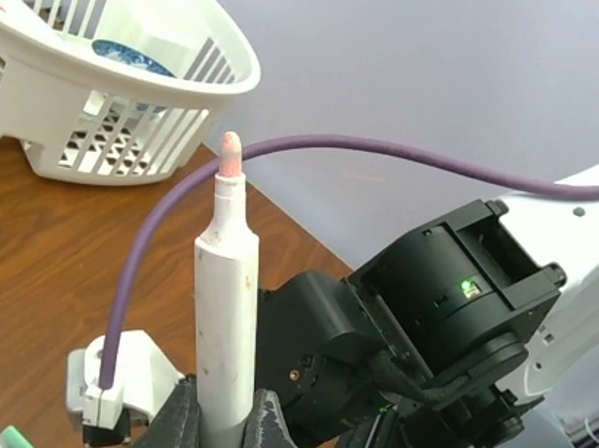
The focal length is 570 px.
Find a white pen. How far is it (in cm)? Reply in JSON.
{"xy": [227, 248], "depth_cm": 10.4}
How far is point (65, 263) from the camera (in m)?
0.53
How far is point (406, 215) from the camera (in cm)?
82.0
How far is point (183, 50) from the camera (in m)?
0.76
